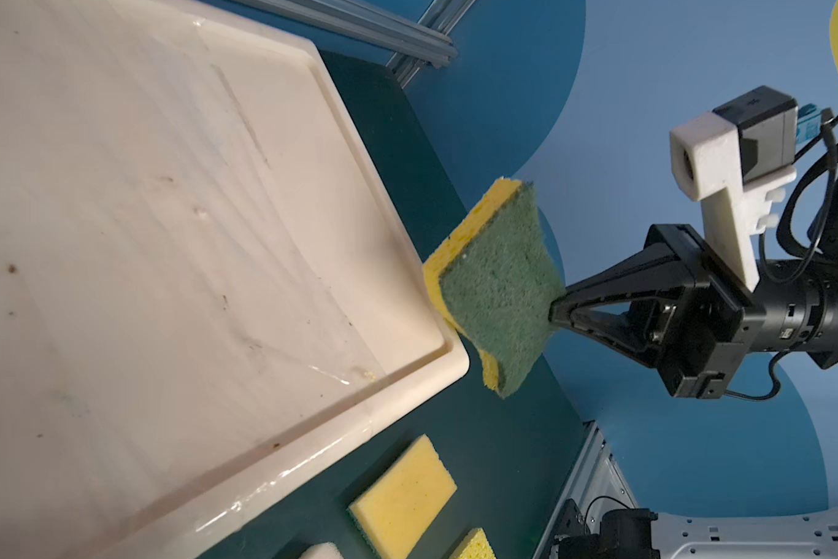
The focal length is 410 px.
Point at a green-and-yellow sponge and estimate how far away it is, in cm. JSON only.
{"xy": [494, 292], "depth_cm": 21.6}
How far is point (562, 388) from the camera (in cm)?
79.2
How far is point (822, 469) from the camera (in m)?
0.652
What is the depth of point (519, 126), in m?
0.669
